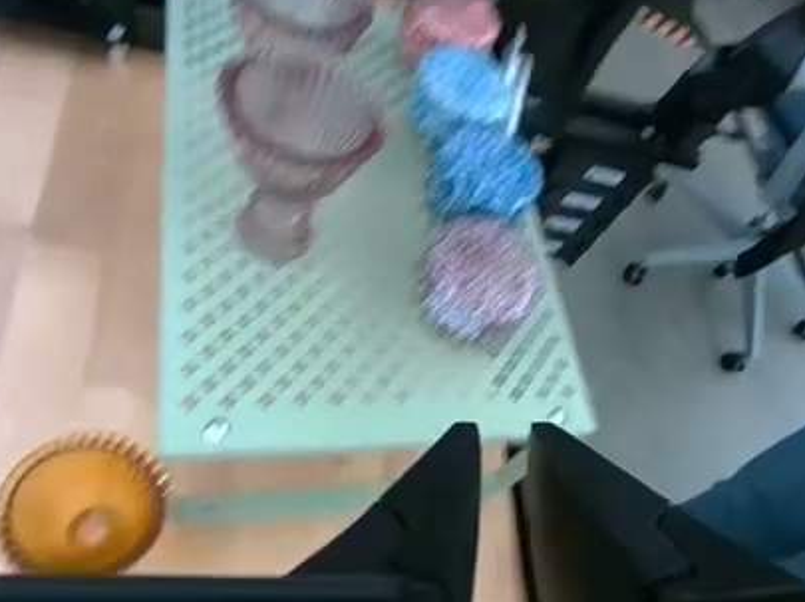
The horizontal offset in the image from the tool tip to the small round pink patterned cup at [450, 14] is 6 mm to the left.
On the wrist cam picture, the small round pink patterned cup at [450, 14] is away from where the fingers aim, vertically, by 110 mm up.
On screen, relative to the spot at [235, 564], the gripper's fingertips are higher.
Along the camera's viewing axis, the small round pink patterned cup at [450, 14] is 409 mm out.
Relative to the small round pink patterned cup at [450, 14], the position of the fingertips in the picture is lower.
